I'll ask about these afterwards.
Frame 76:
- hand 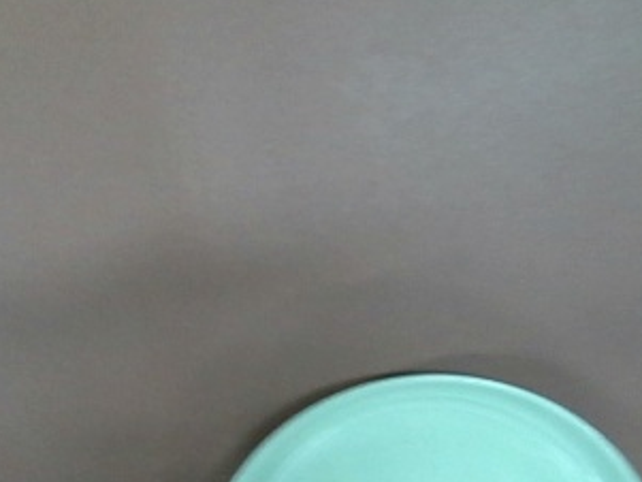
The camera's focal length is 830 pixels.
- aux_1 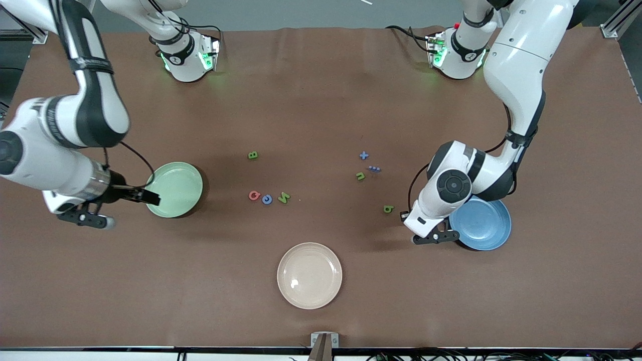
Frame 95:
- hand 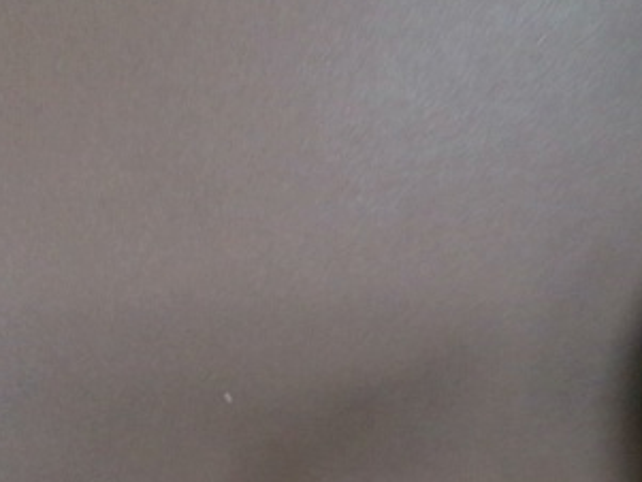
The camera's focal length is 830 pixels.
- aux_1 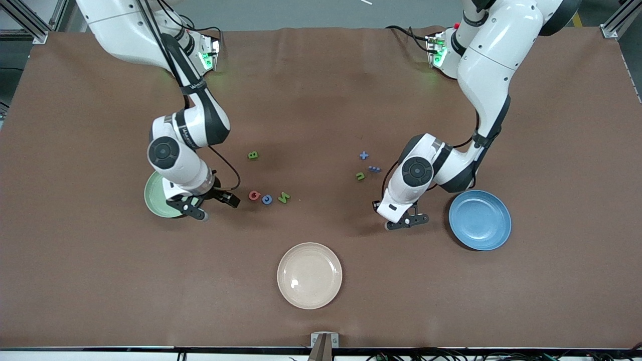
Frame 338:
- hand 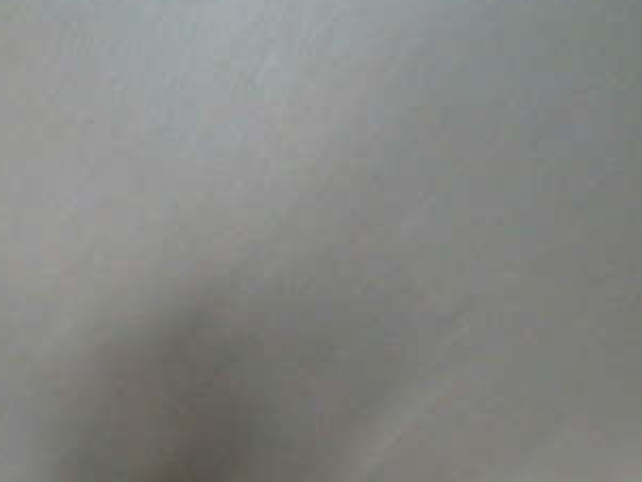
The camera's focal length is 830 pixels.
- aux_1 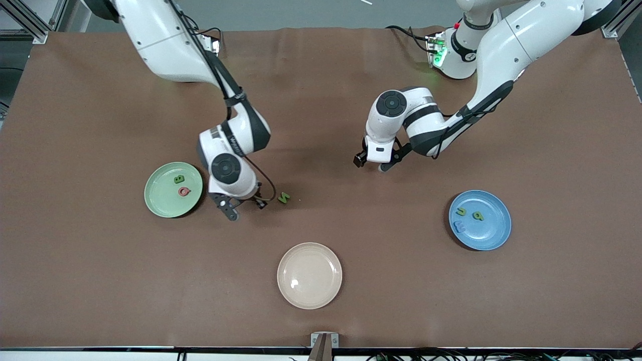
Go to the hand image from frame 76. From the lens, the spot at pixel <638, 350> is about 35.7 cm away.
